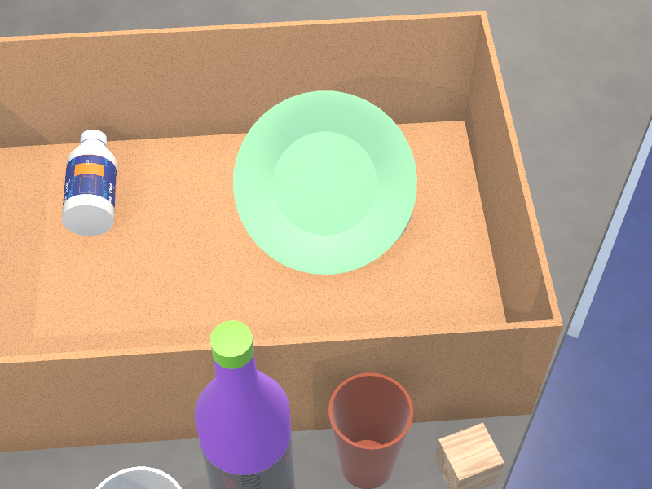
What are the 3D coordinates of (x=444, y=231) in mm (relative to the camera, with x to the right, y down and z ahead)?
(133, -14, 1160)

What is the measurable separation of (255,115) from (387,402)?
42.6cm

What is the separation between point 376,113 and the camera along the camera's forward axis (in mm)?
1115

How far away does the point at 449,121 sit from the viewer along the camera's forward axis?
125.6cm

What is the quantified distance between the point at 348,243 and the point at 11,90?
0.41 m

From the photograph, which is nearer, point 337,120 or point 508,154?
point 508,154

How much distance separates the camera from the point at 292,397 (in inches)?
37.89

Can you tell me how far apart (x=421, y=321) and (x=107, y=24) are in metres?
0.60

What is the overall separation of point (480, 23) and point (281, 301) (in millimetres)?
371

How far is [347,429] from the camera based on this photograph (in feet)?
3.22

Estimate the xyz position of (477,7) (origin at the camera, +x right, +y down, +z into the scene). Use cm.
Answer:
(20.2, -31.5, 137.9)

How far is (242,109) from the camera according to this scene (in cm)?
121.2

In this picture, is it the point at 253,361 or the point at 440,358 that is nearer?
the point at 253,361

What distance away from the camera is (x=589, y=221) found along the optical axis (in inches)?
46.13

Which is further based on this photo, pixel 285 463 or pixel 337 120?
pixel 337 120

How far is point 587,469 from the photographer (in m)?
1.97

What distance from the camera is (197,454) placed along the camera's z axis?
100.7 cm
